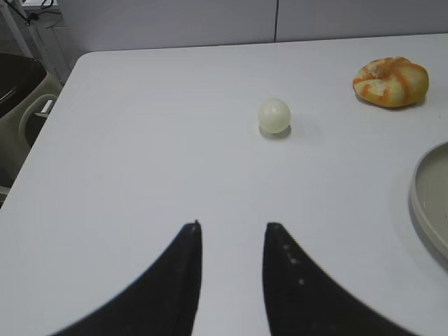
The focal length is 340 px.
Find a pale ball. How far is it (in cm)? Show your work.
Pixel: (274, 115)
Edge pixels: (274, 99), (274, 134)
Size in pixels = 134 - 99 = 35 px
True size: about 4.6 cm
Depth = focal length * true size / size in pixels = 340 * 4.6 / 35 = 44.7 cm
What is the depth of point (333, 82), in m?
0.54
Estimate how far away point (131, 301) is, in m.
0.07
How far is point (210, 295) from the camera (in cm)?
32.8
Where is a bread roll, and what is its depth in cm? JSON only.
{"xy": [389, 82], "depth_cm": 47.4}
